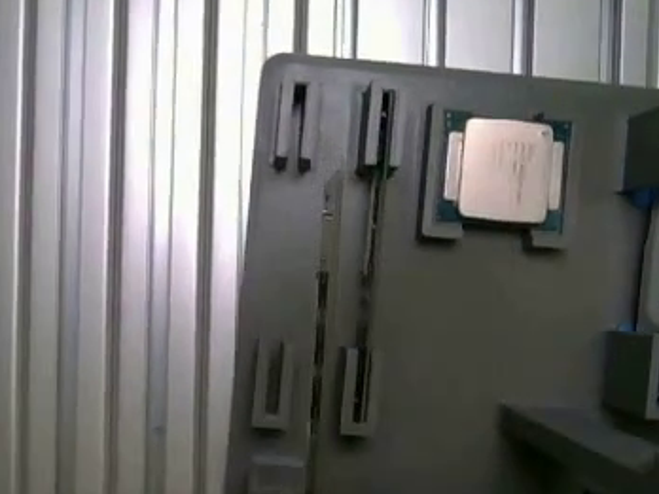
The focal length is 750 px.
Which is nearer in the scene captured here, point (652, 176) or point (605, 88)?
point (652, 176)

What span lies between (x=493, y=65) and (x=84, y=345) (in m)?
0.22

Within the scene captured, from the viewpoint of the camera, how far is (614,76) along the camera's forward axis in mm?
356

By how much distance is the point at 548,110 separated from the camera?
0.34 m

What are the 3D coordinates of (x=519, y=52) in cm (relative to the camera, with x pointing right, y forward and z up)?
(8.4, 35.2, 8.6)

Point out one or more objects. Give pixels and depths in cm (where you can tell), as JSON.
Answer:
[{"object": "grey parts tray", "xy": [480, 339], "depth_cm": 33.5}, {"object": "processor chip", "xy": [502, 167], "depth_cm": 32.6}, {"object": "ram", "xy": [319, 379]}]

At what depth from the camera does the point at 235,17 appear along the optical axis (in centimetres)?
33.7

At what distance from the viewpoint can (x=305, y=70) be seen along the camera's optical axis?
332 millimetres

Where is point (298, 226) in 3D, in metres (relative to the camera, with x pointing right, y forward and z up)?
(-0.014, 0.328, 0.009)

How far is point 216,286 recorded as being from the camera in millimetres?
328

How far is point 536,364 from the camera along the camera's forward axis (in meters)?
0.34

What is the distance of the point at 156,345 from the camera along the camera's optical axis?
32.3cm

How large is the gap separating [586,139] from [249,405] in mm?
189

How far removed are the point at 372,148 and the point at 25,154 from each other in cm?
15.3

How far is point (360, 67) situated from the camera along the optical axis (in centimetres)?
33.6

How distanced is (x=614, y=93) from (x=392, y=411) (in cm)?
17.1

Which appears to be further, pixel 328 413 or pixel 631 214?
pixel 631 214

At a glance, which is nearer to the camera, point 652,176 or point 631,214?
point 652,176
